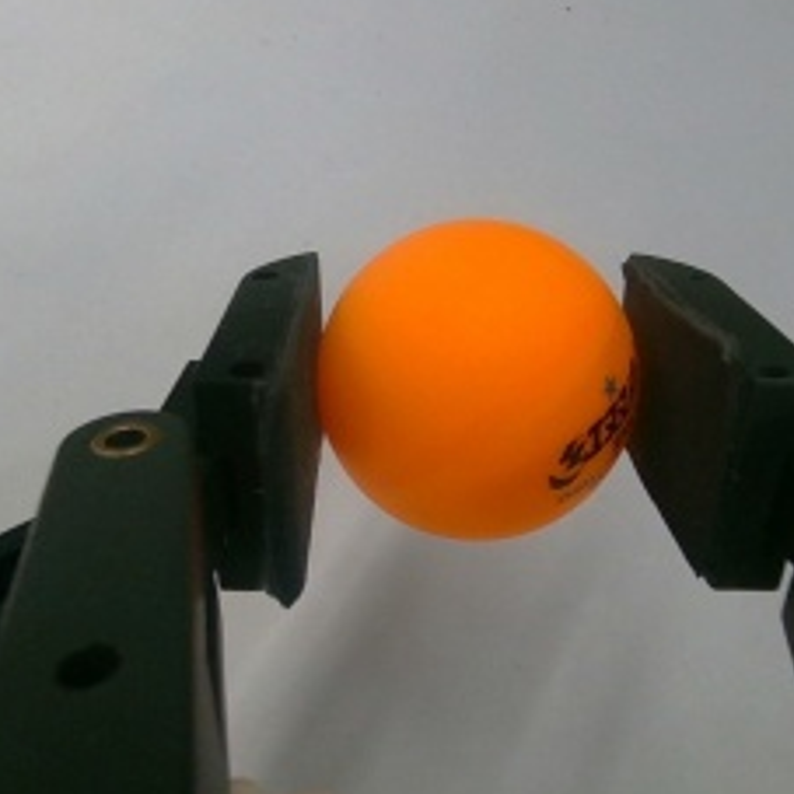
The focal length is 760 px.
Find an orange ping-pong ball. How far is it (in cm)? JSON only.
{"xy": [477, 383], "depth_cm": 8.1}
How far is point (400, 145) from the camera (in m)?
0.216
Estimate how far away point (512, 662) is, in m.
0.146
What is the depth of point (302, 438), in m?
0.091
